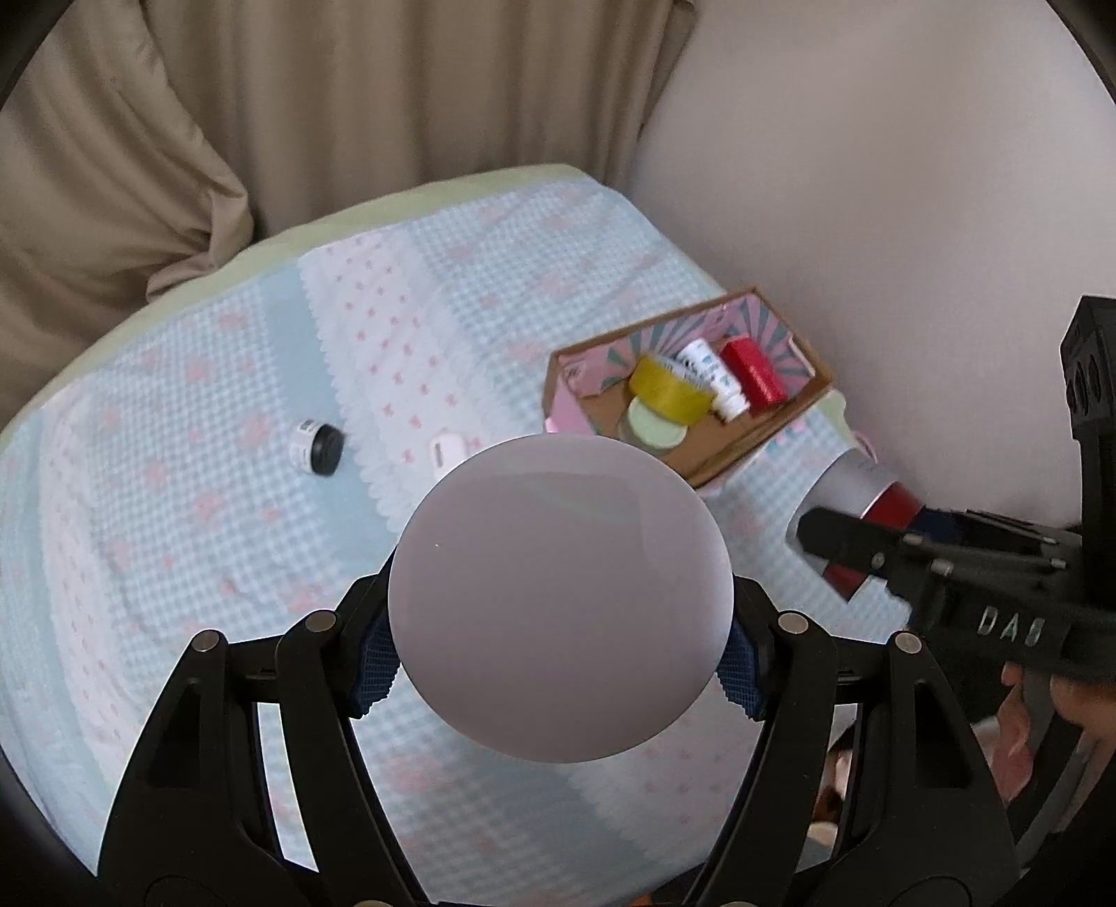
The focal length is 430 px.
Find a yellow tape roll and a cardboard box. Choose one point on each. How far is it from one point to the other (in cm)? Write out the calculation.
Yellow tape roll: pixel (668, 388), depth ≈ 43.2 cm
Cardboard box: pixel (598, 382), depth ≈ 47.2 cm
Difference across the image ≈ 6.9 cm
Depth difference = 47.2 - 43.2 = 4.0 cm
Total distance = √(difference across the image² + depth difference²) = √(6.9² + 4.0²) = 8.0 cm
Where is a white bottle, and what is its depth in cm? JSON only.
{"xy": [699, 357], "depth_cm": 49.3}
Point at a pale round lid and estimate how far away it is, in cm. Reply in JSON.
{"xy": [559, 590], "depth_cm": 7.9}
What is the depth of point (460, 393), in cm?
47.4
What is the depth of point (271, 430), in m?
0.410
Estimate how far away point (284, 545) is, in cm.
35.7
